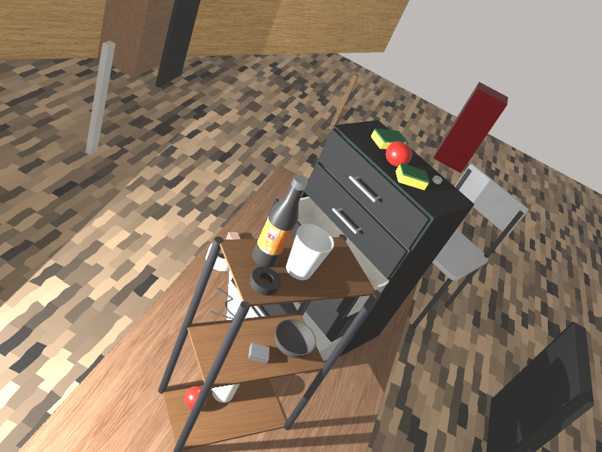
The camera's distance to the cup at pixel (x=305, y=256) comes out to 1.2m.
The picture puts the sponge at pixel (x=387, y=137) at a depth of 1.8m.
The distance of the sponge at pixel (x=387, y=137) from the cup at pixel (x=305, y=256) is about 0.7m.
